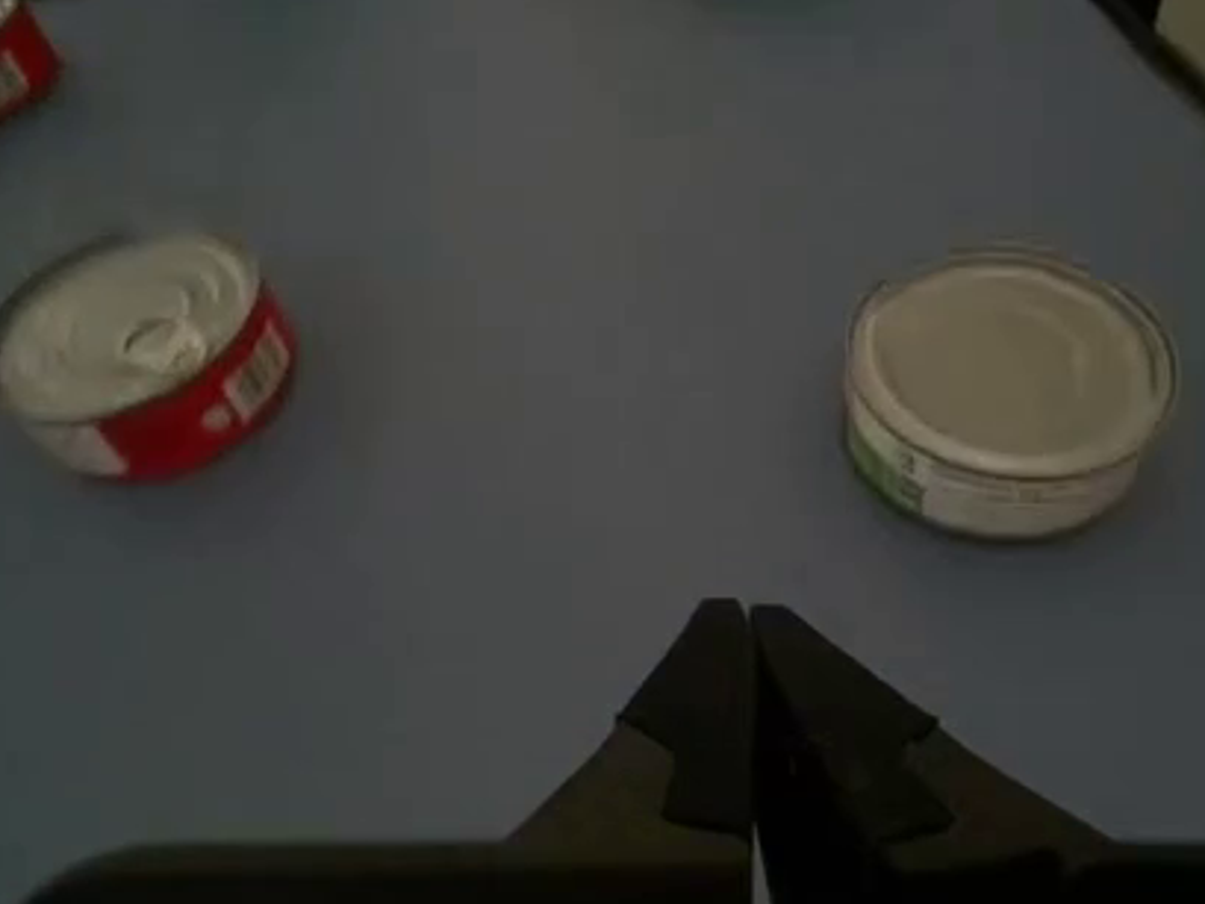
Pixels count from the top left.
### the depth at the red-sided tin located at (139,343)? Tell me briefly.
Looking through the camera, the red-sided tin located at (139,343) is about 27.9 cm away.

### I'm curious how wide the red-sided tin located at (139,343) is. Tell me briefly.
The physical width of the red-sided tin located at (139,343) comes out to 7.7 cm.

